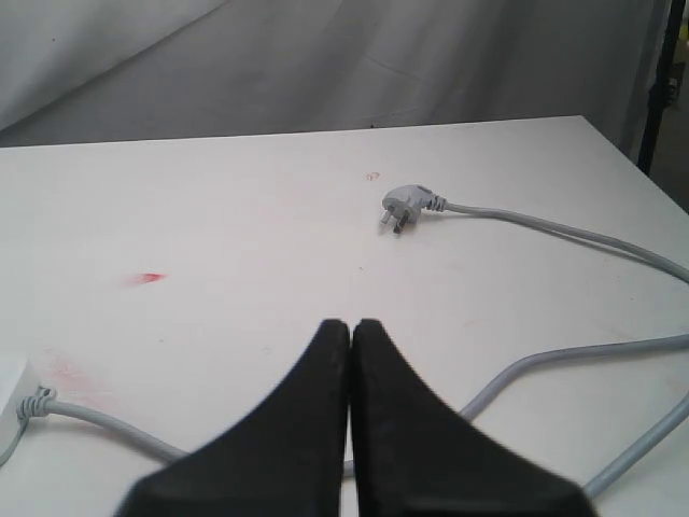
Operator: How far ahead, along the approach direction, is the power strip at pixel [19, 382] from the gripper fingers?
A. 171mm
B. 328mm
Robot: A. 171mm
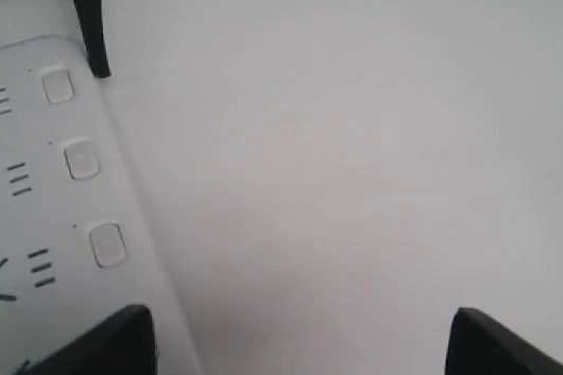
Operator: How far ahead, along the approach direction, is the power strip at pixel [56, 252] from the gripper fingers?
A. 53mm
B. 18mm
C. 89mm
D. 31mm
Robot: C. 89mm
